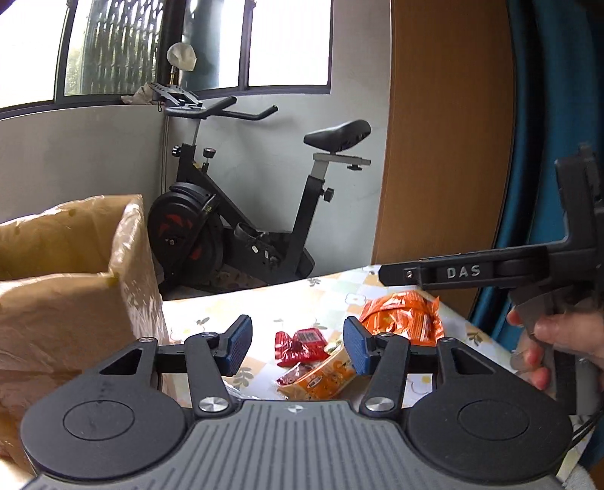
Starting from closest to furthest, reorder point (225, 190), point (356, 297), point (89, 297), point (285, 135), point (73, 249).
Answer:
1. point (89, 297)
2. point (73, 249)
3. point (356, 297)
4. point (285, 135)
5. point (225, 190)

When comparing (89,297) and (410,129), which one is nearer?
(89,297)

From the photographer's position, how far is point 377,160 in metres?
1.18

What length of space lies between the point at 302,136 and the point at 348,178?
0.29 meters

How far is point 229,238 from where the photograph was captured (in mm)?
1231

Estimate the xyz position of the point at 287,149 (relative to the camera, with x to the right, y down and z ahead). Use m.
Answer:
(-0.052, -0.511, 1.277)

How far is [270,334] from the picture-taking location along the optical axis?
427 mm

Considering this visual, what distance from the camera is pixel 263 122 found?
125.7 cm

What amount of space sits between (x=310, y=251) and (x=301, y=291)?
90.1 centimetres

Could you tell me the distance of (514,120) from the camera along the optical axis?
0.46 meters

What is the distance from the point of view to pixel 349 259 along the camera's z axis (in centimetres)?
140.6

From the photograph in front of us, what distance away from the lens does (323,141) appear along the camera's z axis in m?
0.92

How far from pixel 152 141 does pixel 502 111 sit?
157.0 centimetres

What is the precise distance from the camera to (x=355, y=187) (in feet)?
4.13

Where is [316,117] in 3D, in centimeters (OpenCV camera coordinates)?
(8.6, -63.8, 117.8)

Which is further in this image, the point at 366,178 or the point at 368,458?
the point at 366,178

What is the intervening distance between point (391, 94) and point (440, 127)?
0.14m

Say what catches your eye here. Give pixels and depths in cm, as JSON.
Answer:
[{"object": "orange bag", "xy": [404, 317], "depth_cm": 38.1}, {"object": "cardboard box", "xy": [68, 302], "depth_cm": 11.7}, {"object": "flowered tablecloth", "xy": [302, 302], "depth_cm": 51.7}, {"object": "red packet", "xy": [300, 341], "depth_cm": 40.1}]
